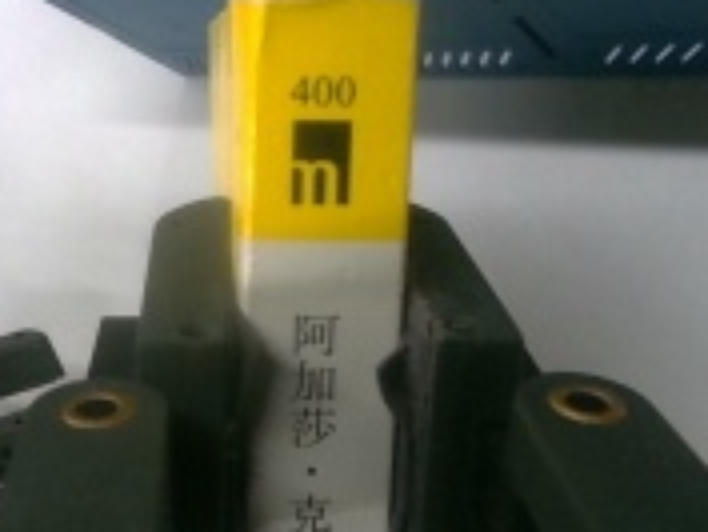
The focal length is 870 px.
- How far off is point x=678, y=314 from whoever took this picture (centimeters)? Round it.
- 23 cm
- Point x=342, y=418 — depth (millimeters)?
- 87 mm
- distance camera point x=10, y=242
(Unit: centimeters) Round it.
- 40 cm
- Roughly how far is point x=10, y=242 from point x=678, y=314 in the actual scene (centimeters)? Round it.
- 30 cm
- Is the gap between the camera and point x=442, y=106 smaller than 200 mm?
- No
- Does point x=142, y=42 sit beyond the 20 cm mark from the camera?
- Yes
